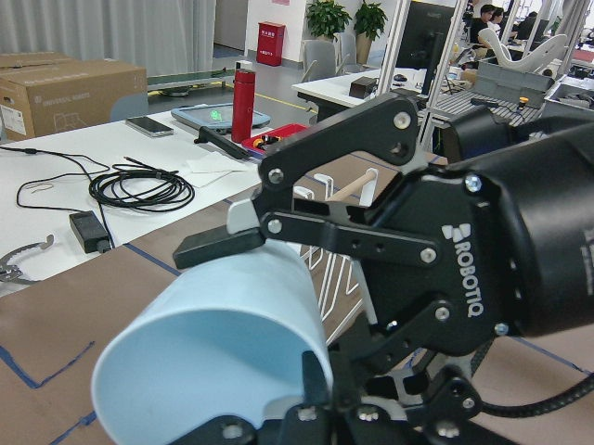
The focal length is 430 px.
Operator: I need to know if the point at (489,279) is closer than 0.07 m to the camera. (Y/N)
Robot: N
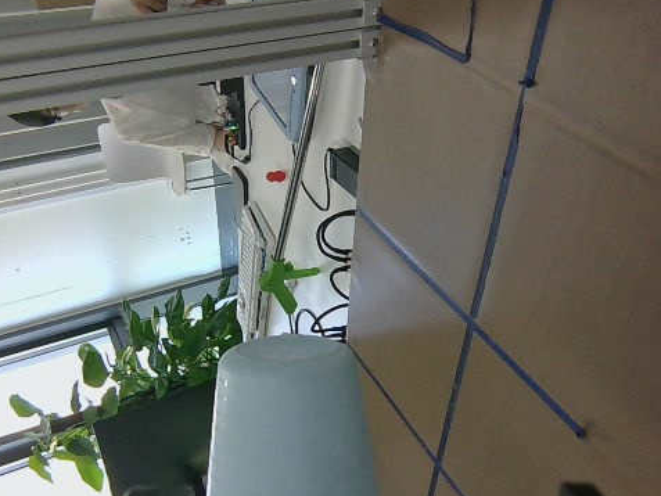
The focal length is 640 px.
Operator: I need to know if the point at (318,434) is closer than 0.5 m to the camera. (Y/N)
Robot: Y
